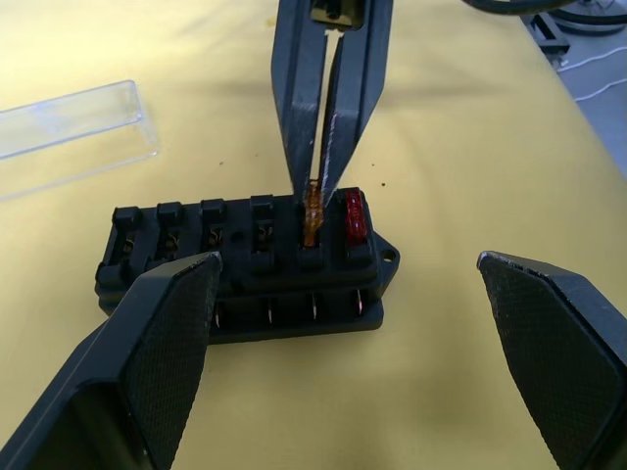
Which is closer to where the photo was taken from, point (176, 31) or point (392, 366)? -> Point (392, 366)
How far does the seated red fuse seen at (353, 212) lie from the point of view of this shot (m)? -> 0.122 m
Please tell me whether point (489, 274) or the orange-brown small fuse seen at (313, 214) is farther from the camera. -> The orange-brown small fuse seen at (313, 214)
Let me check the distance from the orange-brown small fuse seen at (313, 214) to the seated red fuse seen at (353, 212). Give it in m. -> 0.014 m
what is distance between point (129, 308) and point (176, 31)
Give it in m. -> 0.253 m
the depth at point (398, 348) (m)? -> 0.127 m
